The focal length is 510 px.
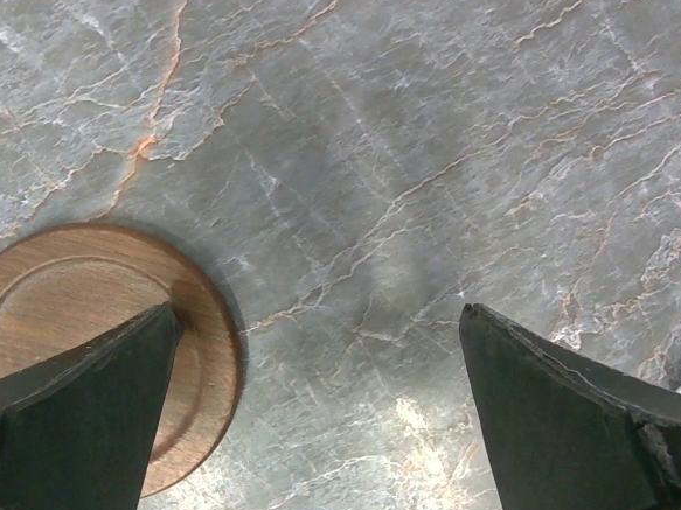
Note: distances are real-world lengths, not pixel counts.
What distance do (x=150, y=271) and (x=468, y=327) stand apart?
0.096 m

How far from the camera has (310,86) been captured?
15.3cm

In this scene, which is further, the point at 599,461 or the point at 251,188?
the point at 251,188

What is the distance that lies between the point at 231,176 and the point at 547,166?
0.323 feet

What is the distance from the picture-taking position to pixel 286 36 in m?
0.151

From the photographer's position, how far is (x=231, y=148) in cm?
15.4

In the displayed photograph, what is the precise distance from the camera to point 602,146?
16.1 cm

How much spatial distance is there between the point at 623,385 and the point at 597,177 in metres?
0.094

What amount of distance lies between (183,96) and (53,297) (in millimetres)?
74

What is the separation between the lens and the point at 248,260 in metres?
0.158

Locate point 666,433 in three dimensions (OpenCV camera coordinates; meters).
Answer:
(0.039, 0.022, 0.062)

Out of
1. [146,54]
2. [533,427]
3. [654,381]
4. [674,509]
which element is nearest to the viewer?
[674,509]

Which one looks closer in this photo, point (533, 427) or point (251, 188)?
point (533, 427)

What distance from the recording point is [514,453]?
11.0cm

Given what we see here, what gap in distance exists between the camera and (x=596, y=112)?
15.9 centimetres

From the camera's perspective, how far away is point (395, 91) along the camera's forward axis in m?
0.155

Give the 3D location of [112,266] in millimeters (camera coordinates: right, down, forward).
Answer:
(-70, 4, 151)

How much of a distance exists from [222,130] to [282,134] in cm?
1.8

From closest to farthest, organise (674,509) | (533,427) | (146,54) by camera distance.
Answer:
(674,509) → (533,427) → (146,54)

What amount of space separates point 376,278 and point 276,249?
0.033m

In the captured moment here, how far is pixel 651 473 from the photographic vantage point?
6.5cm

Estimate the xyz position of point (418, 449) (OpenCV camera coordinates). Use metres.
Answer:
(0.026, 0.065, 0.170)

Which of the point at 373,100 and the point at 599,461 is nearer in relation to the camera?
the point at 599,461
